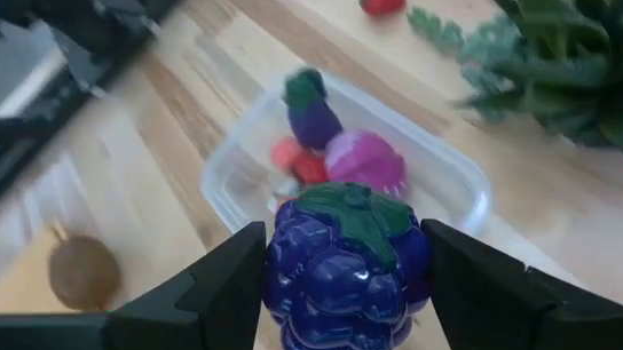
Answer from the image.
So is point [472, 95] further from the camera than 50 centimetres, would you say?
No
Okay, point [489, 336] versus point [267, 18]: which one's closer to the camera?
Point [489, 336]
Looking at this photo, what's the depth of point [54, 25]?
41.0 centimetres
